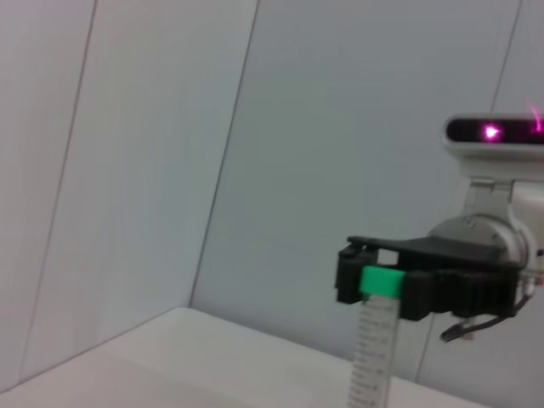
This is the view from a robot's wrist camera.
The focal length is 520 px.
How far from the camera would you say the surface at column 139, row 253 is?
A. 5.7 inches
B. 12.4 inches
C. 2.6 inches
D. 27.0 inches
Answer: D.
camera to the surface at column 491, row 338 distance pls
A. 53.9 inches
B. 31.4 inches
C. 159.3 inches
D. 92.6 inches
Answer: B.
The surface at column 503, row 133 vs the surface at column 254, row 120, which is nearer the lens?
A. the surface at column 503, row 133
B. the surface at column 254, row 120
Answer: A.
Can you tell how far the surface at column 217, row 379 is from the camera?
A. 51.8 inches
B. 25.5 inches
Answer: B.
For this image, determine the depth of the surface at column 278, row 338.
A. 33.4 inches
B. 22.1 inches
C. 76.3 inches
D. 50.5 inches
Answer: A.
How far does the surface at column 116, row 320 lie from the point of view of this shot?
A. 26.7 inches
B. 13.6 inches
Answer: A.
